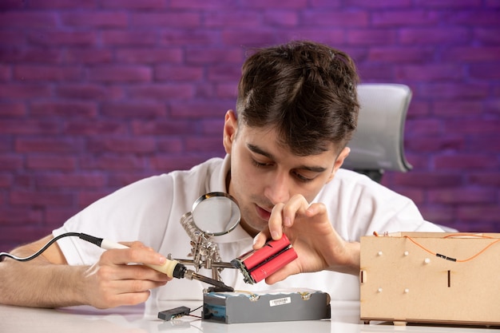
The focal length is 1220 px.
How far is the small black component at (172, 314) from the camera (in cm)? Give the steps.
Opposite edges: (157, 317), (190, 309)
True size ≈ 4.4 cm
Size in the image = sqrt((190 - 157)^2 + (317 - 309)^2) = 34 px
Depth = focal length * true size / size in the image = 1220 * 4.4 / 34 = 157.9 cm
